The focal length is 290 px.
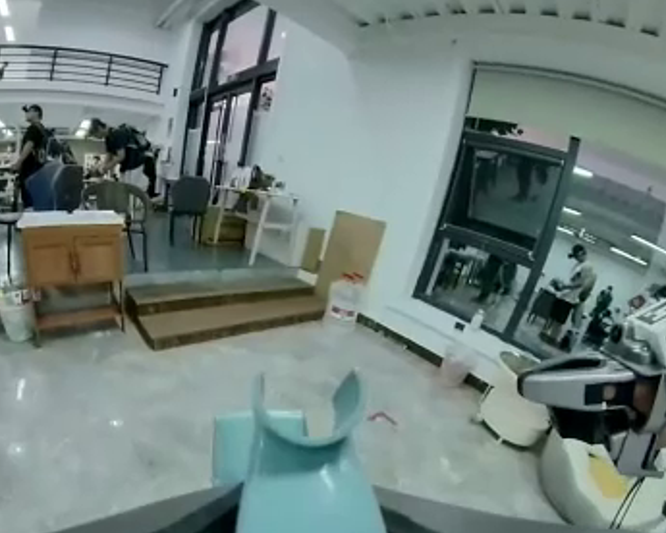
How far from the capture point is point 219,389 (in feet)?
4.457

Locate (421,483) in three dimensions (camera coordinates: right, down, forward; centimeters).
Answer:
(44.8, 95.6, 109.2)

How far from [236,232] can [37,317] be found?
2.627 m

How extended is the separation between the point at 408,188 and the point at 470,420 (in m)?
1.937

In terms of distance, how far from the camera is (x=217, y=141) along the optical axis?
5.180 meters

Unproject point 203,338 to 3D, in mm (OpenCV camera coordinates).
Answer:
(-856, 463, 1766)

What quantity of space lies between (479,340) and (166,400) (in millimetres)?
2264

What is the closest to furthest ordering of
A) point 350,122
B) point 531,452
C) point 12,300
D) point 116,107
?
point 12,300
point 531,452
point 350,122
point 116,107

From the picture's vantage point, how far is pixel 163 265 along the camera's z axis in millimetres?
2279

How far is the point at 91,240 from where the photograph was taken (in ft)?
4.412

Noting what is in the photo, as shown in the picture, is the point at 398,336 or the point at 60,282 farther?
the point at 398,336

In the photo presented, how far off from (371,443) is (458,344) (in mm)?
1228

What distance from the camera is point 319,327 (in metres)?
2.511

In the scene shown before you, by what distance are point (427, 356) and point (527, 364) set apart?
0.819 meters

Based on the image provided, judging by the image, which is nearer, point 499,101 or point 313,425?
point 313,425

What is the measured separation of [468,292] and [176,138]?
637.6 cm

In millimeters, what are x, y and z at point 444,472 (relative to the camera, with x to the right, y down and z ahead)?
(598, 972, 1195)

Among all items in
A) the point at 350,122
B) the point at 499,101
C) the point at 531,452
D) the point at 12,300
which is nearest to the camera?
the point at 12,300

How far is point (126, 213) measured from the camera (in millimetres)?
2033

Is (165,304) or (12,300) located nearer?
(12,300)

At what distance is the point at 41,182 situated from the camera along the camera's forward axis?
1563mm

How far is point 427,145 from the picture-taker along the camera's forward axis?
2.544 m

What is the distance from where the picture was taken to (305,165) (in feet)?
11.138
